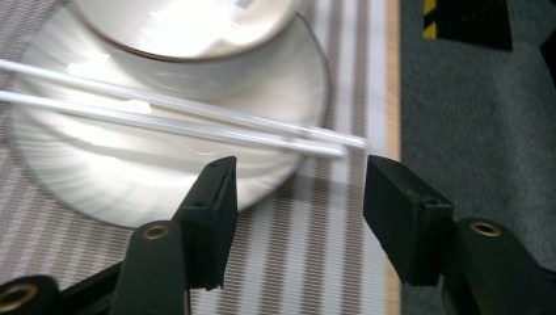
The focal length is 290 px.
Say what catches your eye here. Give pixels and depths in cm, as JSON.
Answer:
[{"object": "bowl", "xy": [184, 26], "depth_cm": 17.5}, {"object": "plate", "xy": [133, 163], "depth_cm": 17.1}]

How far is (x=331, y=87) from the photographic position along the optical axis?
0.693 ft

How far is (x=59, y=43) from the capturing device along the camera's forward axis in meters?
0.18

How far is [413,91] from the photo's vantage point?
98.6cm

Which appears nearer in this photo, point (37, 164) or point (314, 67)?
point (37, 164)

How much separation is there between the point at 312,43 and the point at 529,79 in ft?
4.21

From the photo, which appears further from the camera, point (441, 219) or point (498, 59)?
point (498, 59)

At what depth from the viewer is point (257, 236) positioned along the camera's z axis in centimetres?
16.9

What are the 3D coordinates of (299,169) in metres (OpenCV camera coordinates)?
(0.014, 0.008, 0.186)

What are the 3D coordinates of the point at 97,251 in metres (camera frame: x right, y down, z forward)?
(-0.100, 0.053, 0.158)

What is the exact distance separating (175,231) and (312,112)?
125 millimetres

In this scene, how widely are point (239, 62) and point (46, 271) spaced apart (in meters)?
0.15

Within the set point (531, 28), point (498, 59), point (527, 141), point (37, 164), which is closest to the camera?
point (37, 164)

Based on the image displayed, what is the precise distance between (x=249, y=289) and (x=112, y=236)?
0.275 feet

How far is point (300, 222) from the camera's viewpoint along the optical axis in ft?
0.57

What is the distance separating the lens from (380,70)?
22.1 cm

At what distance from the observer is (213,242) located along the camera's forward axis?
69 mm

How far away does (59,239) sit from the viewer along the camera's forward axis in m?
0.16
